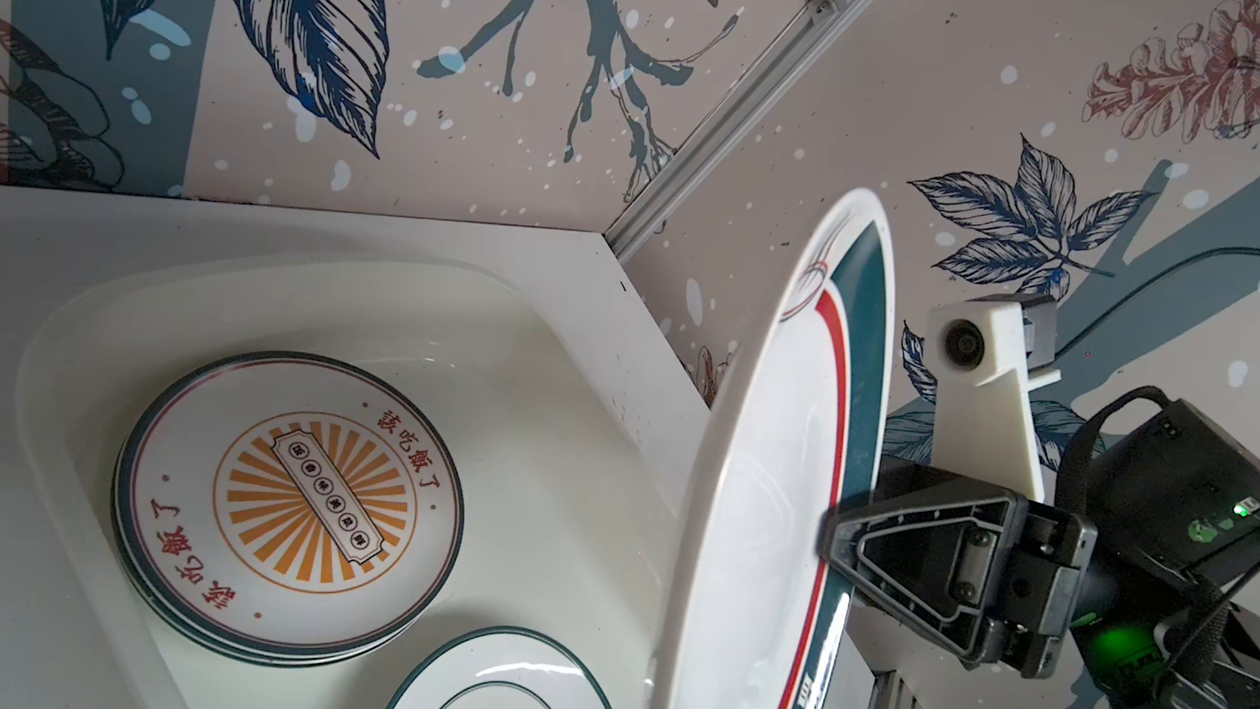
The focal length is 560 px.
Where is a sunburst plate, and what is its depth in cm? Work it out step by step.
Pixel: (317, 514)
Edge pixels: (283, 661), (294, 353)
Size in the image = sqrt((294 - 283)^2 + (661 - 353)^2) = 308 px
Real size: about 17.6 cm
Distance from the camera = focal length * real size / size in the image = 560 * 17.6 / 308 = 32.0 cm
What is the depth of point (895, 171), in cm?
67.4
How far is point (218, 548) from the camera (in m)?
0.294
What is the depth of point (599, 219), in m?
0.824
